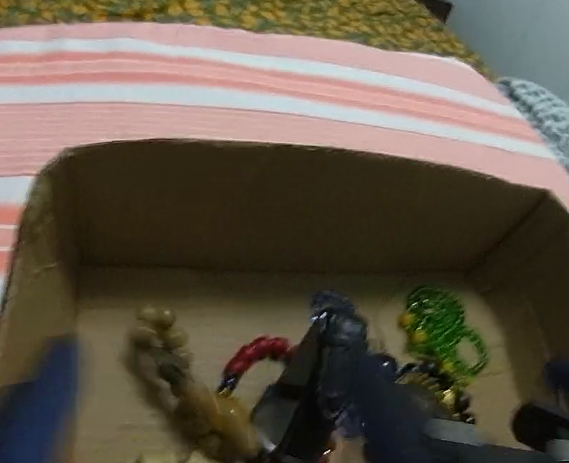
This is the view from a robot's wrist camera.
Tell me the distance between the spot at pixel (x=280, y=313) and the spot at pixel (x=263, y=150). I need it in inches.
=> 3.9 inches
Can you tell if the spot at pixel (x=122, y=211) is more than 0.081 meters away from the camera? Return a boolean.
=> true
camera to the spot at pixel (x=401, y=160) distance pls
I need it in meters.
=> 0.203 meters
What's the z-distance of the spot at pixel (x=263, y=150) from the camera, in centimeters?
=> 18.0 centimeters
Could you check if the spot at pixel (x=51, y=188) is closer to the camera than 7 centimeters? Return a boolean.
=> false
